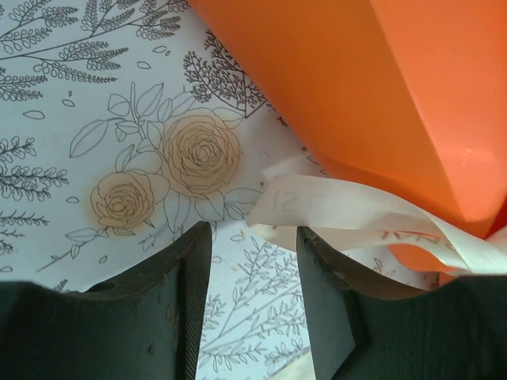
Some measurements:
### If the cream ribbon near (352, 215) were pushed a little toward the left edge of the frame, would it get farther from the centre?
No

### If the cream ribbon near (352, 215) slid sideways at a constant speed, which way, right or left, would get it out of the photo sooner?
Right

